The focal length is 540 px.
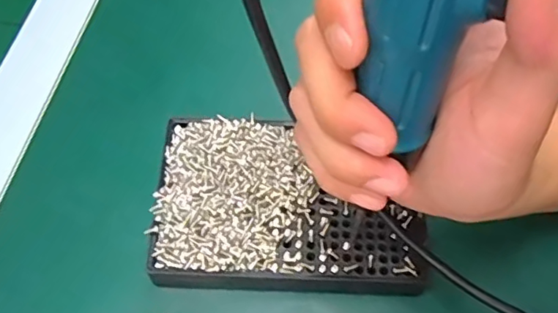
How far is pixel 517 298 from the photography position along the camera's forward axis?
0.903 ft

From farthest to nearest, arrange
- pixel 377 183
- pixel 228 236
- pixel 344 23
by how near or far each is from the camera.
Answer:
1. pixel 228 236
2. pixel 377 183
3. pixel 344 23

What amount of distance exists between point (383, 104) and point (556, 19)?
5.8cm

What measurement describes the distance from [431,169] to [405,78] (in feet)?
0.148

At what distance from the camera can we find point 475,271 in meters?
0.279

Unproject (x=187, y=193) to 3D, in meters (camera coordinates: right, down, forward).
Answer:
(-0.046, 0.019, 0.274)

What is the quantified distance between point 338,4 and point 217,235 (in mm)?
143

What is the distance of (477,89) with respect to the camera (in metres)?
0.177

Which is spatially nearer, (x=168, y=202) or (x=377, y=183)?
(x=377, y=183)

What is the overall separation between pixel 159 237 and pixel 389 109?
5.61 inches

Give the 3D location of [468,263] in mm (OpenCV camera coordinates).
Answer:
(98, 55, 281)

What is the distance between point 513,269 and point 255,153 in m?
0.147

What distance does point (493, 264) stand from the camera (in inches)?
11.07

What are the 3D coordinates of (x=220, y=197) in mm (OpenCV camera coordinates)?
(-30, 21, 276)

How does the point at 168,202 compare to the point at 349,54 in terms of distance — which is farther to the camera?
the point at 168,202

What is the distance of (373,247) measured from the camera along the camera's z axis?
0.276 m

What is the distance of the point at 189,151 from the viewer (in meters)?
0.286

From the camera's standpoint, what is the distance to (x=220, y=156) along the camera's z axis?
28.4 centimetres

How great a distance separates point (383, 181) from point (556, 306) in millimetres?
145

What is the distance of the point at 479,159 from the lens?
178mm

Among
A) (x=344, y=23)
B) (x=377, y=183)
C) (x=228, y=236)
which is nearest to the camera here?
(x=344, y=23)

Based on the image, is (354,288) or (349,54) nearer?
(349,54)

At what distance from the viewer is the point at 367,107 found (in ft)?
0.586
